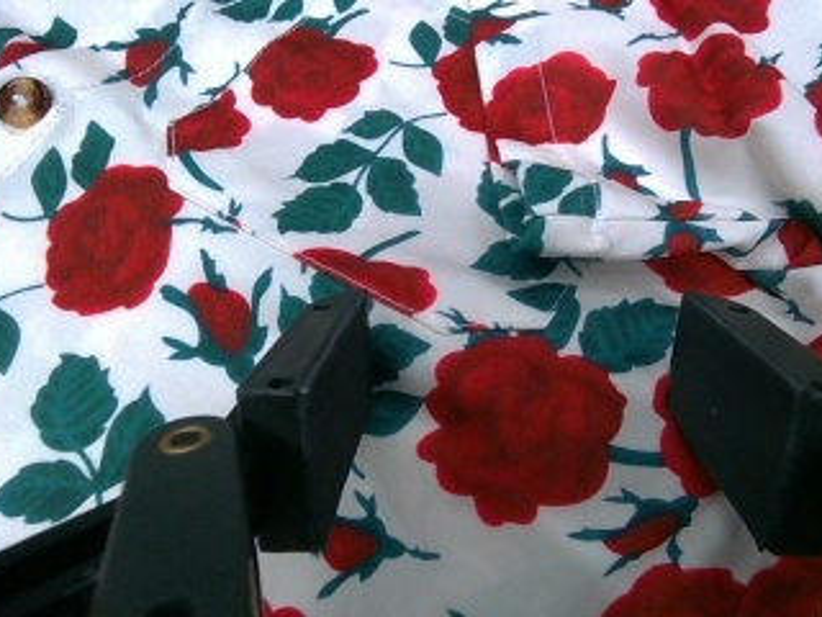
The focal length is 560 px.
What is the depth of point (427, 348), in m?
0.098
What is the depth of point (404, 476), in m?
0.092
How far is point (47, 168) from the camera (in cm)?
12.8
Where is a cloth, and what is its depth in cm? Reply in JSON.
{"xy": [309, 165], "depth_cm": 12.4}
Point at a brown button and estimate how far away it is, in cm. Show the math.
Location: (24, 104)
Edges: (3, 121), (41, 83)
Size in pixels = sqrt((41 - 3)**2 + (121 - 83)**2) = 54 px
True size ~ 1.3 cm
Depth = focal length * true size / size in pixels = 560 * 1.3 / 54 = 13.5 cm
